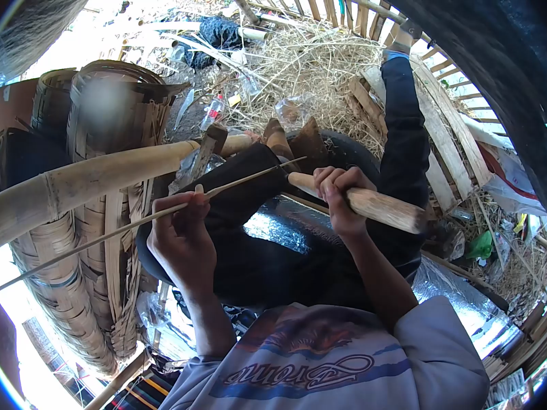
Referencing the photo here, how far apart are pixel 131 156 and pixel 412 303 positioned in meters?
0.624

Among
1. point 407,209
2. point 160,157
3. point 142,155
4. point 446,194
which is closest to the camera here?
point 407,209

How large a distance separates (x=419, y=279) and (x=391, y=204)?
469mm

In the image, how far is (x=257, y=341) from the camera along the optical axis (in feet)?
0.890

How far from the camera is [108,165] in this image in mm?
310

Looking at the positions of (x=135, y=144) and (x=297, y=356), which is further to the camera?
(x=135, y=144)

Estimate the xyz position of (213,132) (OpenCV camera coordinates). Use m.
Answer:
(-0.161, -0.195, 0.527)

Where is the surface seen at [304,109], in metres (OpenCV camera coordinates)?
(0.140, -0.431, 0.870)

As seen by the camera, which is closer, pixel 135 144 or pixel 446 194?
pixel 135 144

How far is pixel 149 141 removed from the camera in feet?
1.583

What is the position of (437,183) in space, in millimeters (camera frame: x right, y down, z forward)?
(566, -73, 562)

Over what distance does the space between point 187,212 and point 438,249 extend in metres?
1.165

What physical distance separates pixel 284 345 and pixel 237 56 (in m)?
1.297

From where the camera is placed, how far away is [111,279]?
0.549m

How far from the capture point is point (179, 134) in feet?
3.858

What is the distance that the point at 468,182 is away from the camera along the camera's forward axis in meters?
0.524

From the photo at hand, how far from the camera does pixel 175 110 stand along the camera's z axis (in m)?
1.161

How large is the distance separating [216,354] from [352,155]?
0.646 m

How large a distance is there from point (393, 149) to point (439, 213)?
361mm

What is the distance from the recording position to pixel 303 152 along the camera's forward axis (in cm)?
61.6

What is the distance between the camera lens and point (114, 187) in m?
0.349

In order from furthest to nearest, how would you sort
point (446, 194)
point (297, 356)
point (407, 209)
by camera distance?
1. point (446, 194)
2. point (297, 356)
3. point (407, 209)

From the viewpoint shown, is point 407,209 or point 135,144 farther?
point 135,144
